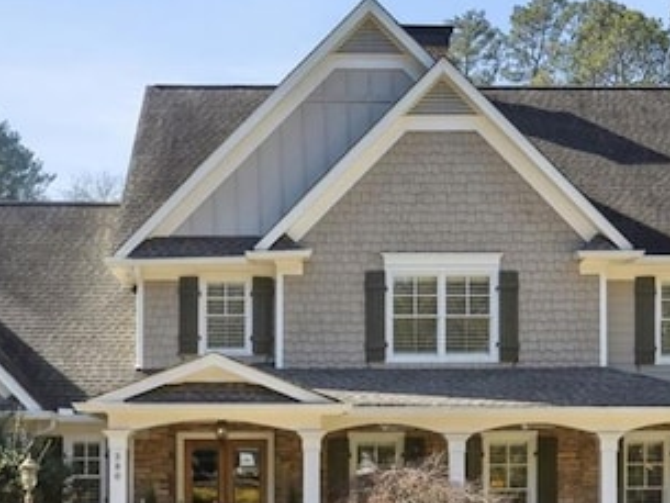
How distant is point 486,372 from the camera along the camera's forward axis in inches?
912

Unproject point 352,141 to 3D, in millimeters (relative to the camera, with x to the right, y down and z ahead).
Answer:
(295, -1857, 24209)

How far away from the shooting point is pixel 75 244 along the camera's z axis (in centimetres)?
2671

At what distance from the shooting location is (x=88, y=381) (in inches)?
935

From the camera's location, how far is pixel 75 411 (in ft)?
73.8

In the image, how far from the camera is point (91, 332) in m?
24.8

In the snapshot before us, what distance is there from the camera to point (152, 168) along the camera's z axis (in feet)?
84.7

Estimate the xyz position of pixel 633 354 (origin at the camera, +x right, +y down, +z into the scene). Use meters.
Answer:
(4.99, 1.73, 24.08)

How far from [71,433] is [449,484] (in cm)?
664

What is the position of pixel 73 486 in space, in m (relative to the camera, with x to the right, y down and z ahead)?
(-4.27, 3.84, 23.24)

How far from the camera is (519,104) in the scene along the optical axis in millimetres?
27590

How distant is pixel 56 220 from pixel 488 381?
30.9 ft

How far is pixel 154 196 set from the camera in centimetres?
2501

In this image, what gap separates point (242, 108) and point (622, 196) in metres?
7.36

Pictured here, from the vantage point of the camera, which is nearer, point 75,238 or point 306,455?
point 306,455

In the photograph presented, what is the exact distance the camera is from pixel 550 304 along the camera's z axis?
23.5 meters

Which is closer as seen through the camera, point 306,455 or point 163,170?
point 306,455

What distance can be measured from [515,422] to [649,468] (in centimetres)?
389

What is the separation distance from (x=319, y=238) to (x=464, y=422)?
13.3ft

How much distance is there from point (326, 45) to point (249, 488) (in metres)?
7.53
